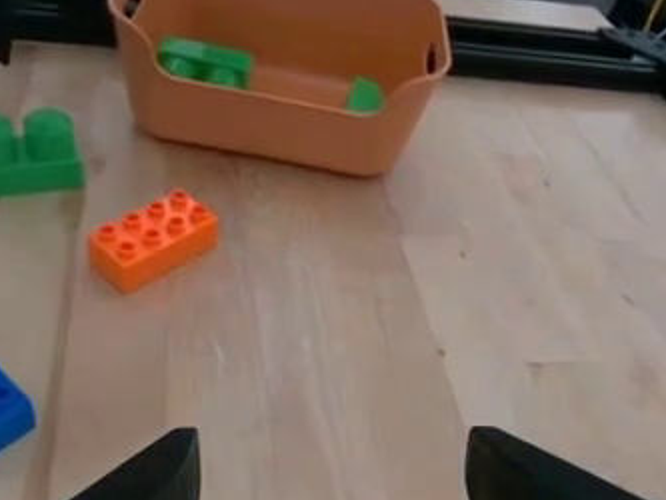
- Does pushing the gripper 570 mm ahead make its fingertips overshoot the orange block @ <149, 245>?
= yes
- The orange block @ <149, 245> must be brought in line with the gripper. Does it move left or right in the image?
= right
